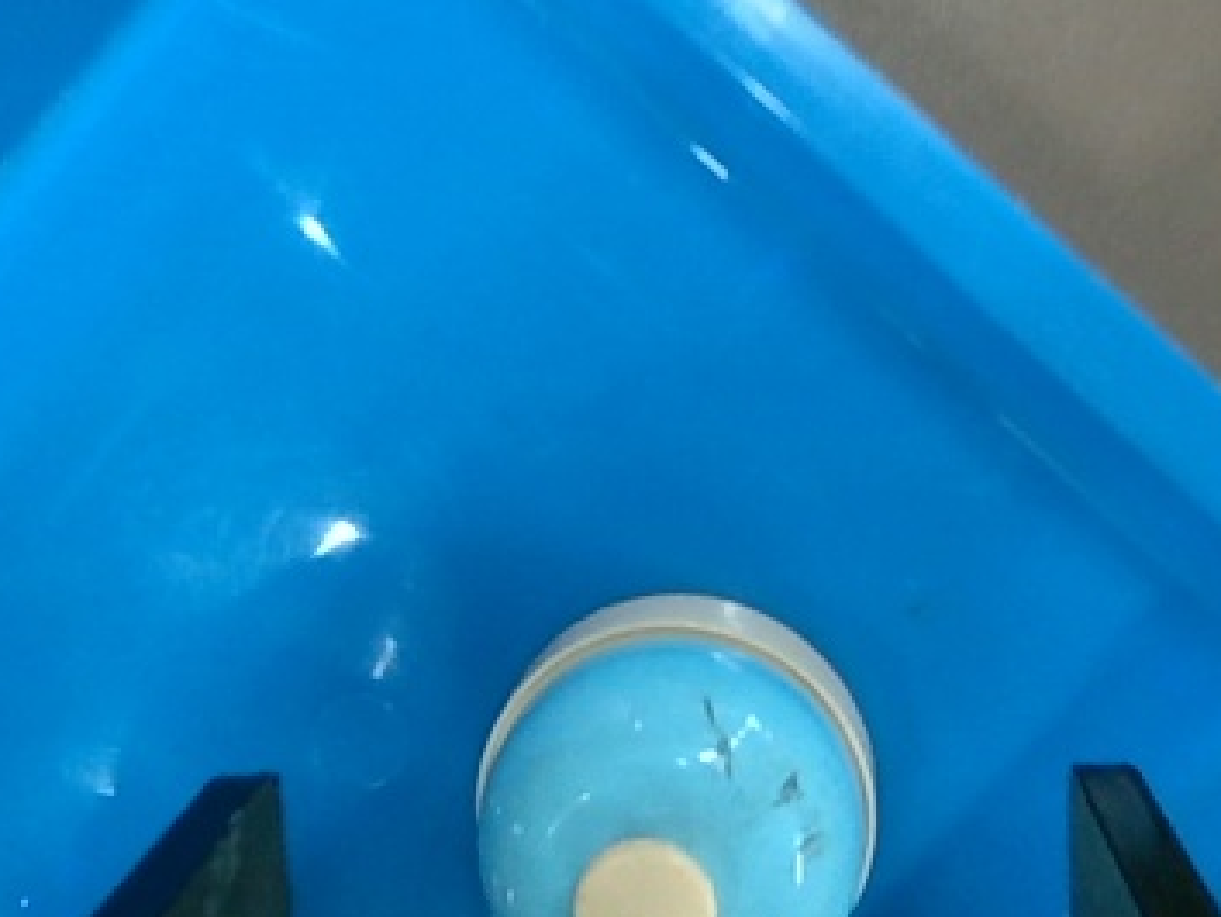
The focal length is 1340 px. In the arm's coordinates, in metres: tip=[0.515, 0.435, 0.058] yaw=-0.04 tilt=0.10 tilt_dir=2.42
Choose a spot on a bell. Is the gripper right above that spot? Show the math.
Bell: pixel (674, 822)
Spot straight below the gripper: (705, 699)
Offset right in the picture ≈ -0.003 m
Offset up in the picture ≈ -0.015 m
Picture right, in the arm's axes = (cos(yaw), sin(yaw)) = (cos(-0.04), sin(-0.04)) = (0.999, -0.040)
Picture up, in the arm's axes = (-sin(yaw), cos(yaw)) = (0.040, 0.999)
Move = offset right × picture right + offset up × picture up = -0.003 × (0.999, -0.040) + (-0.015) × (0.040, 0.999) = (-0.004, -0.015) m
New position = tip + move = (0.515, 0.435) + (-0.004, -0.015) = (0.511, 0.420) m
Distance to move = √((-0.004)² + (-0.015)²) = 0.016 m
Lined up (within 0.02 m)? 0.016 < 0.02, so yes
